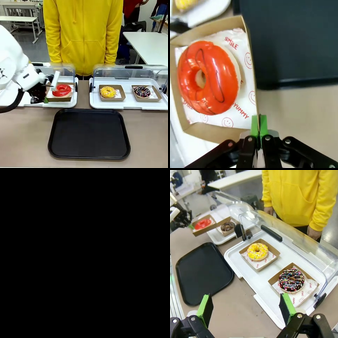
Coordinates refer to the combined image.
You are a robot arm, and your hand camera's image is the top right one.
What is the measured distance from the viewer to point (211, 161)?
76mm

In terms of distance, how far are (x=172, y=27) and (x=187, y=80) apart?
18.9 cm

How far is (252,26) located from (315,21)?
0.135 metres

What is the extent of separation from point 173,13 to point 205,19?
13.3 cm

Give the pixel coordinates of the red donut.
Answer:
(207, 82)

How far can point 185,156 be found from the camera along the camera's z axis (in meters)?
0.387

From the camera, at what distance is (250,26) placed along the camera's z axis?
0.853 ft

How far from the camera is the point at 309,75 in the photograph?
0.238 m

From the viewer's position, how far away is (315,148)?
25.1 cm

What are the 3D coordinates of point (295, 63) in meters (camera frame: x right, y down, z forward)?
(0.084, -0.042, 0.243)

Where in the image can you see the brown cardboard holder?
(213, 131)

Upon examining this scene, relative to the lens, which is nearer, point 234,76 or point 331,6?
point 234,76

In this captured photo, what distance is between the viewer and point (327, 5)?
7.99 inches

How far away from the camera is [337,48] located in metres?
0.213

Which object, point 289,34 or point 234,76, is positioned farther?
point 289,34

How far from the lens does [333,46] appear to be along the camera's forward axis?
21.5cm

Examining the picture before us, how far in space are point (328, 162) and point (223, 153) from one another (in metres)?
0.078

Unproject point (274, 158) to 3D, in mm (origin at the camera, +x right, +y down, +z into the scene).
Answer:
(14, 51, 76)

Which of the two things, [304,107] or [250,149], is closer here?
[250,149]
